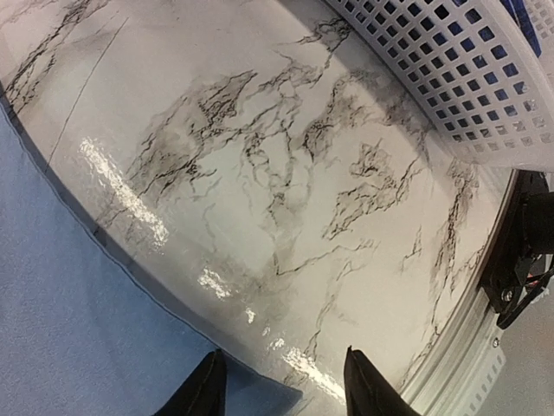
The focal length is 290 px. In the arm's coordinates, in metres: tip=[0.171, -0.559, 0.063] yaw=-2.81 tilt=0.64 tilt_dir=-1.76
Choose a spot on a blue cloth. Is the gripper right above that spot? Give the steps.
Blue cloth: pixel (91, 348)
Going straight down, the gripper lands at: (252, 331)
Gap right in the picture ≈ -0.081 m
Gap up in the picture ≈ -0.009 m
Picture right, in the arm's axes = (cos(yaw), sin(yaw)) = (cos(-2.81), sin(-2.81)) = (-0.946, -0.326)
Picture up, in the arm's axes = (-sin(yaw), cos(yaw)) = (0.326, -0.946)
Move = gap right × picture right + gap up × picture up = -0.081 × (-0.946, -0.326) + (-0.009) × (0.326, -0.946) = (0.074, 0.035) m
Target = tip + move = (0.171, -0.559) + (0.074, 0.035) = (0.245, -0.524) m
Length of the move = √(0.074² + 0.035²) = 0.082 m
Lined up (within 0.02 m)? 0.082 ≥ 0.02, so no
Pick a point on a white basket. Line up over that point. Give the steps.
White basket: pixel (460, 54)
Going straight down, the gripper lands at: (252, 331)
Gap right in the picture ≈ 0.091 m
Gap up in the picture ≈ 0.137 m
Picture right, in the arm's axes = (cos(yaw), sin(yaw)) = (cos(-2.81), sin(-2.81)) = (-0.946, -0.326)
Picture up, in the arm's axes = (-sin(yaw), cos(yaw)) = (0.326, -0.946)
Move = gap right × picture right + gap up × picture up = 0.091 × (-0.946, -0.326) + 0.137 × (0.326, -0.946) = (-0.041, -0.159) m
Target = tip + move = (0.171, -0.559) + (-0.041, -0.159) = (0.130, -0.718) m
Length of the move = √((-0.041)² + (-0.159)²) = 0.164 m
Lined up before the move (within 0.02 m)? 0.164 ≥ 0.02, so no
